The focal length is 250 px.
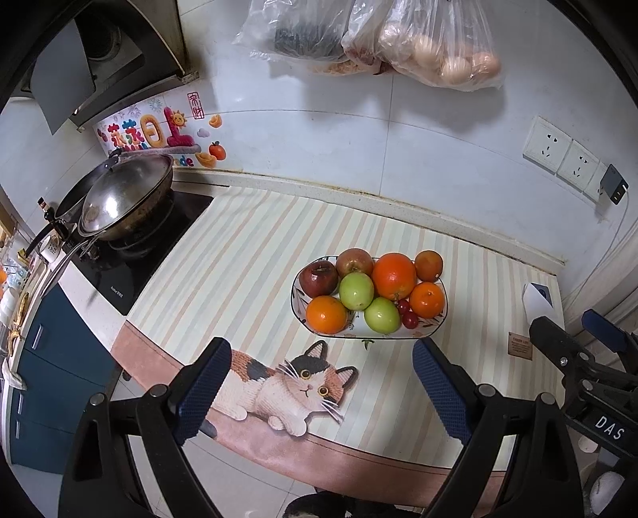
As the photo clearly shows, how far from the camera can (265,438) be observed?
300 millimetres

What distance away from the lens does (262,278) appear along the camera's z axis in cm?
46.5

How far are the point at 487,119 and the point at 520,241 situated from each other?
1.024ft

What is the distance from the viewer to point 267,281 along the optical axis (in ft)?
1.515

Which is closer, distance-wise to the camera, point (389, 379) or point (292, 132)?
point (389, 379)

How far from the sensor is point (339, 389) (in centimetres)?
34.4

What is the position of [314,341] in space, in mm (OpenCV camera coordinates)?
(-11, 118, 391)

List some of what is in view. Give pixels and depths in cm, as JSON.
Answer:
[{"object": "striped mat", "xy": [259, 259], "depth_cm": 49.2}, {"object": "white oval plate", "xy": [359, 332], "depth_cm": 38.2}, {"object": "lidded wok", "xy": [123, 199], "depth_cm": 39.8}]

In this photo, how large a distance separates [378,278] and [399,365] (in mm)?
146

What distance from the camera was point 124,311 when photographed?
1.386ft

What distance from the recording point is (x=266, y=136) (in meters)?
0.491

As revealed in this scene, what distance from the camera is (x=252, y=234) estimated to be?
53.3 centimetres

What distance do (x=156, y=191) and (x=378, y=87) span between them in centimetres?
49.9

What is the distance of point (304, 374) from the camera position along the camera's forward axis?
0.359 m

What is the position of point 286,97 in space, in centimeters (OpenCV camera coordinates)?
(-6.8, -34.2, 39.3)

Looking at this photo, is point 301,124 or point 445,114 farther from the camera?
point 301,124

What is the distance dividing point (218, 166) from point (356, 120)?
1.391 feet
